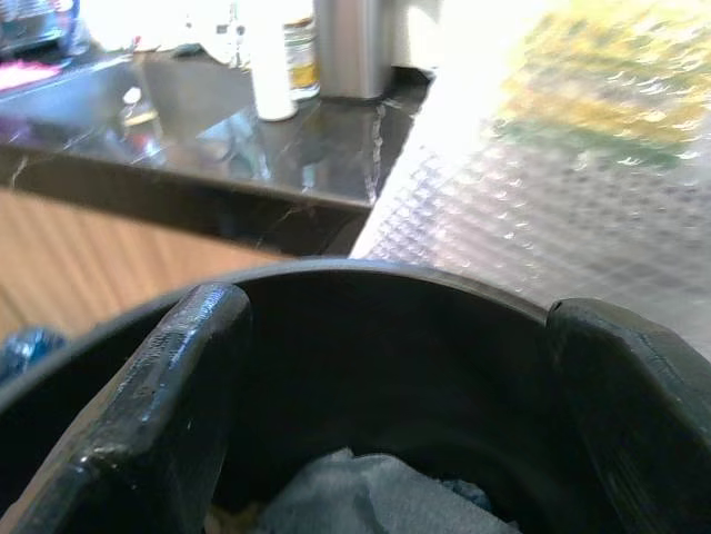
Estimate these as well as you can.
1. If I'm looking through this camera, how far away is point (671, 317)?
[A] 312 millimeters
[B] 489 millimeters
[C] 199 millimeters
C
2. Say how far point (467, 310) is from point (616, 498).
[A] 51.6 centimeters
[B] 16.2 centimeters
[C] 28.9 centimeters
B
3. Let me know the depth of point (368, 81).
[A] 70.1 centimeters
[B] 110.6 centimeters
A
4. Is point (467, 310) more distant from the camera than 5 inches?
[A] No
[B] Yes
B
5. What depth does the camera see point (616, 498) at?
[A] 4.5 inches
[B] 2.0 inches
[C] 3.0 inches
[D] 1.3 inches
C
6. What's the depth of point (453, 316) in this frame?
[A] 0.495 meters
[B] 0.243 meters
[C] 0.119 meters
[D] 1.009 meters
B
